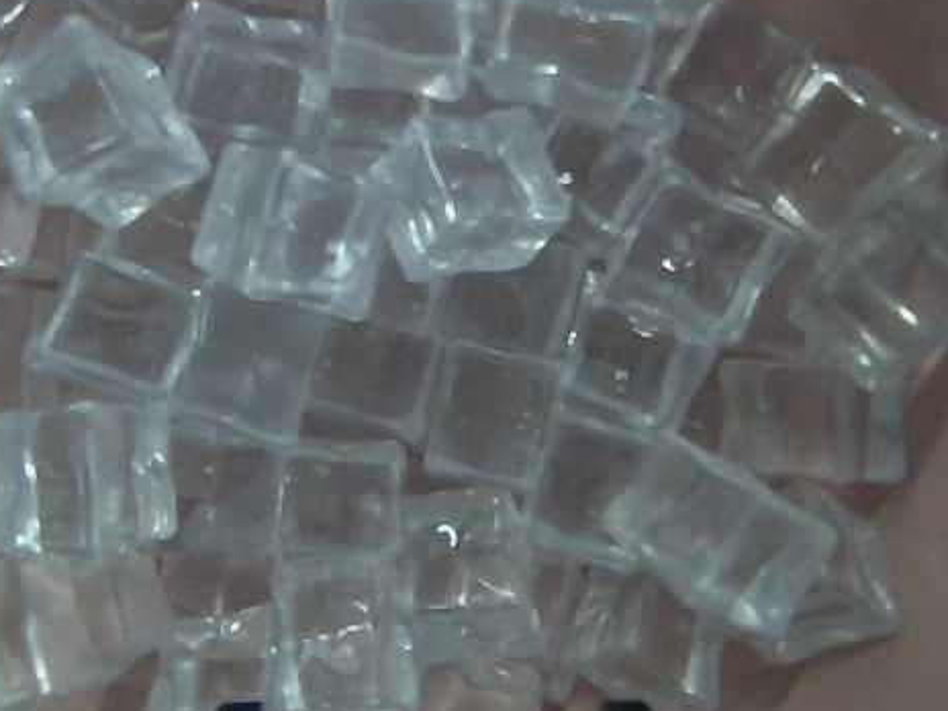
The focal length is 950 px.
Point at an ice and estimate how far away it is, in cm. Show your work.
Position in the image: (479, 197)
Opposite edges: (395, 201), (555, 181)
Size in the image = sqrt((555 - 395)^2 + (201 - 181)^2) = 161 px
Actual size ≈ 2.6 cm
Depth = focal length * actual size / size in the image = 950 * 2.6 / 161 = 15.3 cm
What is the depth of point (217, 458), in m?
0.159
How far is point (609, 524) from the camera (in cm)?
15.7
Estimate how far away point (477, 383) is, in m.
0.165
